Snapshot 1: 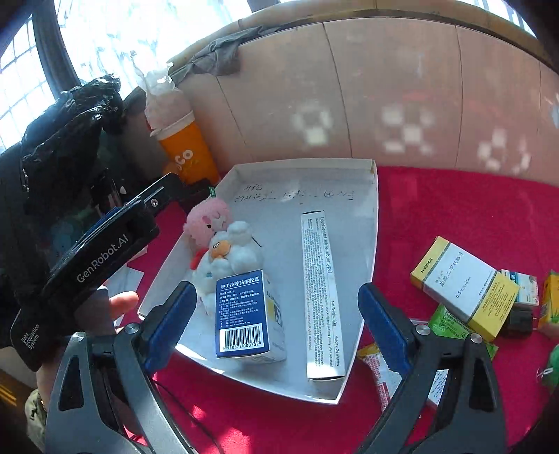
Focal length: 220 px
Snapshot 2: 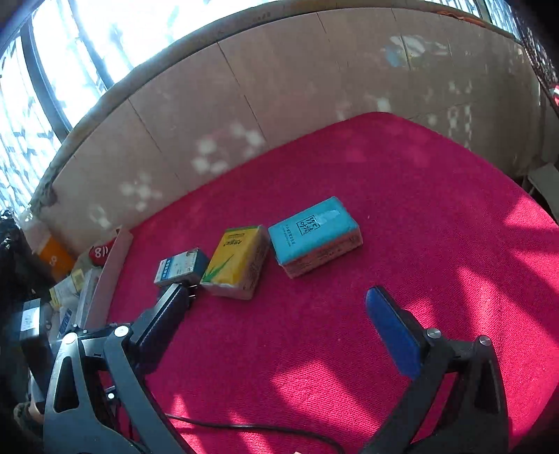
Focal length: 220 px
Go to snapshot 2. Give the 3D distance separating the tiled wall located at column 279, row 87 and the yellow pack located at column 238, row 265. roughly 33.6 cm
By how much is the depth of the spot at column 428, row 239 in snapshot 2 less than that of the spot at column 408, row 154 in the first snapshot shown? 14.1 cm
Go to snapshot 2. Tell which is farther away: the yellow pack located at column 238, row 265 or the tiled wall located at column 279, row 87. the tiled wall
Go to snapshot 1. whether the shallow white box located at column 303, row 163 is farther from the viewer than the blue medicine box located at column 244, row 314 yes
